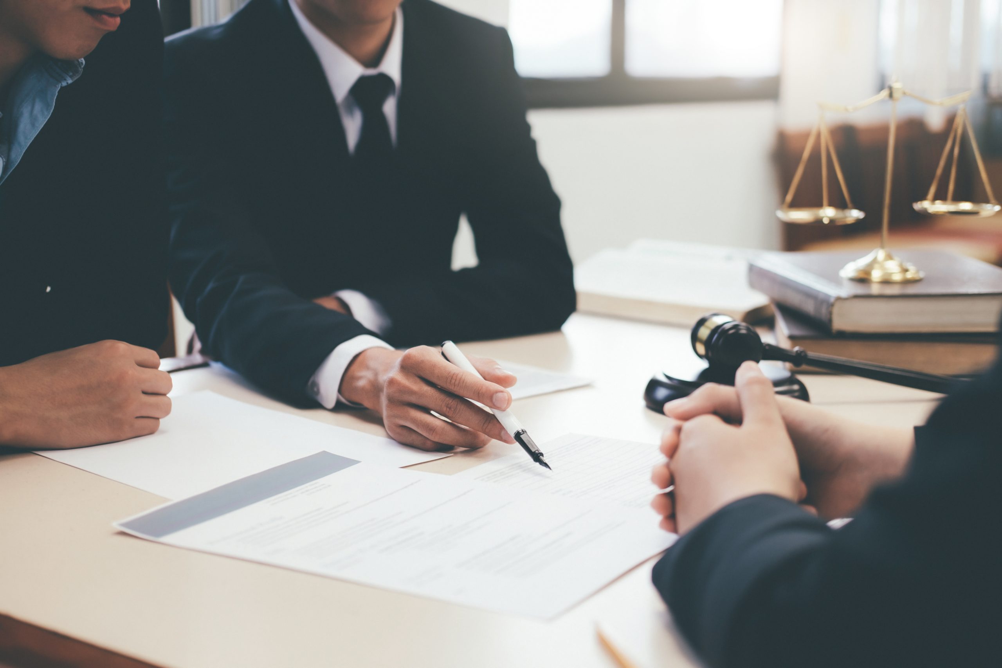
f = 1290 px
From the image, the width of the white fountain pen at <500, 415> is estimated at 1.2 cm.
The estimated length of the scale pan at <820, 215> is 7.8 cm.
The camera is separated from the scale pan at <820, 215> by 114.1 cm.
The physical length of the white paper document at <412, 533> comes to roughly 29.6 cm.
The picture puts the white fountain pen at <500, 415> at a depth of 82.1 cm.
